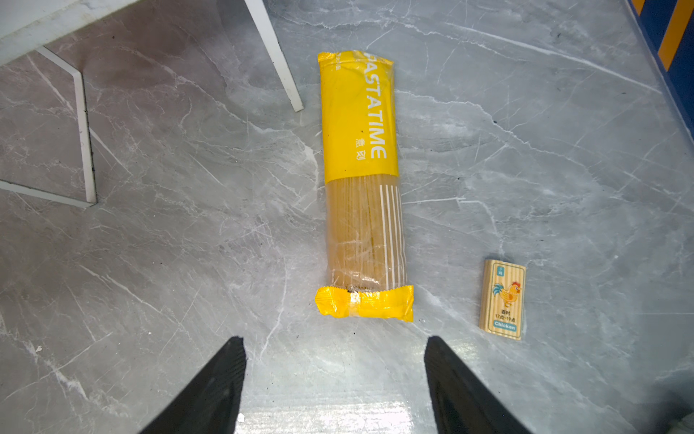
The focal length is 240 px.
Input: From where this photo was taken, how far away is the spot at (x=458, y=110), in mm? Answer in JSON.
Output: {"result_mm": 275}
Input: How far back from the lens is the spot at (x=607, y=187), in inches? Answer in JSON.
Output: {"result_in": 9.4}
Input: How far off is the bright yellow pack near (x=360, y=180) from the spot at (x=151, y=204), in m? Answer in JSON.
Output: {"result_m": 0.257}
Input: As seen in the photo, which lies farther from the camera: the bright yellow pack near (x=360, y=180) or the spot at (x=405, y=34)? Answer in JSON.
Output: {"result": "spot at (x=405, y=34)"}
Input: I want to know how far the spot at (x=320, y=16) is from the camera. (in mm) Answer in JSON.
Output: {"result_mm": 328}
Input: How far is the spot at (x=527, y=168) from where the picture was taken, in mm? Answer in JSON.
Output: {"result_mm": 252}
